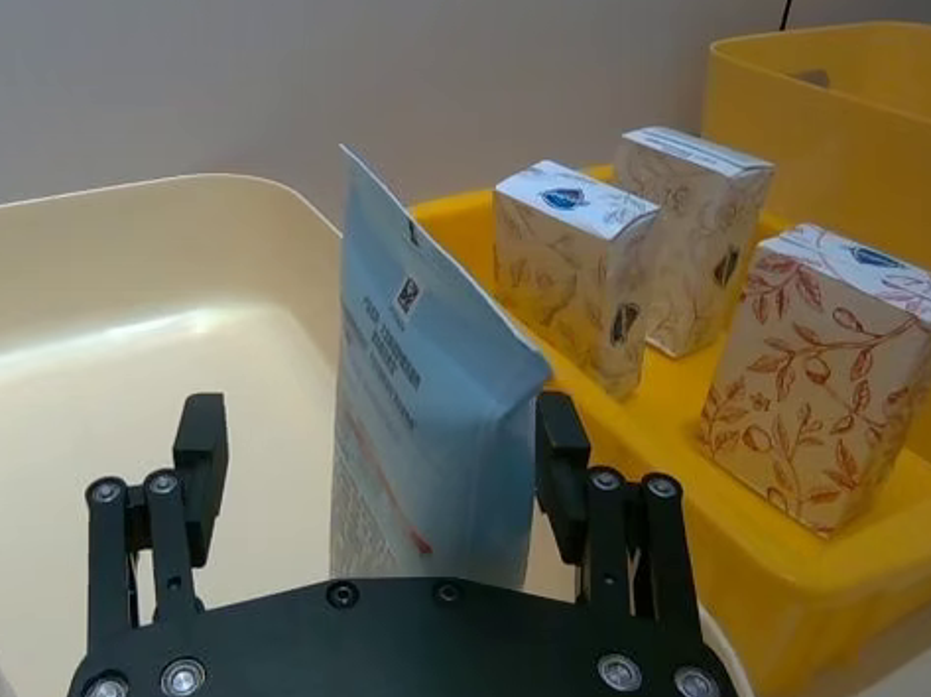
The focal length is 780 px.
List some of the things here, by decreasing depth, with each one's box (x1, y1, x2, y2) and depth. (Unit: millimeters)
- floral cardboard box: [614, 126, 774, 356], 348 mm
- floral cardboard box: [494, 161, 659, 398], 306 mm

